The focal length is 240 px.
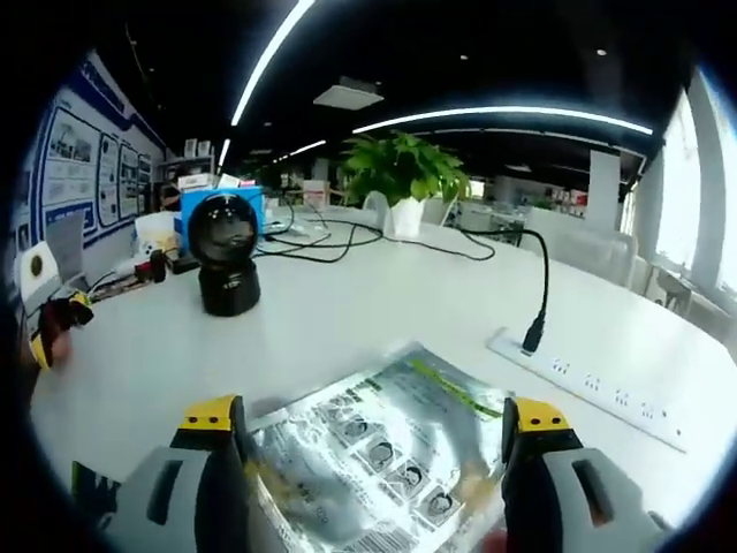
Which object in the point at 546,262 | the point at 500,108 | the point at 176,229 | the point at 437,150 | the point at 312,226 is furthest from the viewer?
the point at 500,108

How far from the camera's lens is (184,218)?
41.0 cm

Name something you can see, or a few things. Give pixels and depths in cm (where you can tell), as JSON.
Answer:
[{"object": "potted plant", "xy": [403, 173], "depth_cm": 58.4}, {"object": "white table", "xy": [380, 300], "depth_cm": 31.1}, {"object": "silver sheet packet", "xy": [386, 449], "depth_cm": 10.9}, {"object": "blue box", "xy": [191, 201], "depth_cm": 40.9}, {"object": "white power strip", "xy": [599, 386]}, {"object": "black scanner", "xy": [225, 267], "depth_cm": 23.0}]

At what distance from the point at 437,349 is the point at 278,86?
4.478m

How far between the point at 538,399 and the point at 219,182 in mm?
681

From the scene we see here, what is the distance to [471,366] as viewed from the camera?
197 millimetres

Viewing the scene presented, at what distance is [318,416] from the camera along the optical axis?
128mm

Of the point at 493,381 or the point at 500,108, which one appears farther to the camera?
the point at 500,108

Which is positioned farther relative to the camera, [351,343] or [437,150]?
[437,150]

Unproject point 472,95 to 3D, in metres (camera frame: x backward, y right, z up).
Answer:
(-2.723, 1.363, 2.895)

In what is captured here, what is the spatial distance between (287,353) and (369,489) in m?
0.141

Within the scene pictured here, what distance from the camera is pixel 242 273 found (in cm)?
24.4

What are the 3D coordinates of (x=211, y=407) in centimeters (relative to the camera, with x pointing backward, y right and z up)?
(-7.6, -7.5, -5.3)

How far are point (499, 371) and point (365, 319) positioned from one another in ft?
0.486

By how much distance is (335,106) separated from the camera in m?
3.506

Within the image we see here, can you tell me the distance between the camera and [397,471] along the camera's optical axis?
97 mm

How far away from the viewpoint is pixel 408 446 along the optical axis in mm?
111

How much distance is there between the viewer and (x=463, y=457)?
103mm
